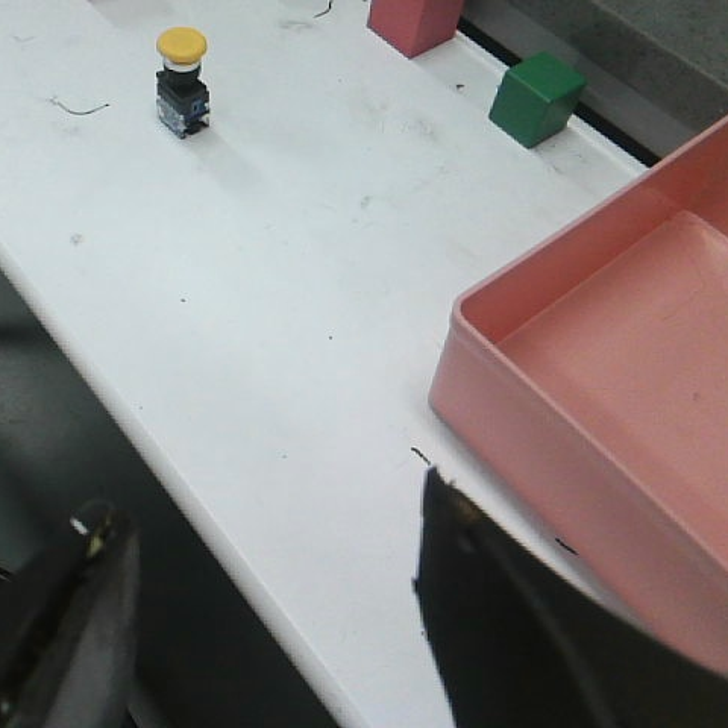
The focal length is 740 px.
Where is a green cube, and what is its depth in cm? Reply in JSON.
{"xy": [539, 94], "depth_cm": 58.8}
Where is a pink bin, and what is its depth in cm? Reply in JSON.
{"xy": [592, 378], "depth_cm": 50.0}
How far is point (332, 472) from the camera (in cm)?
45.7
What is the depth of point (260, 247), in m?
0.550
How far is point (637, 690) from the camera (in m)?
0.063
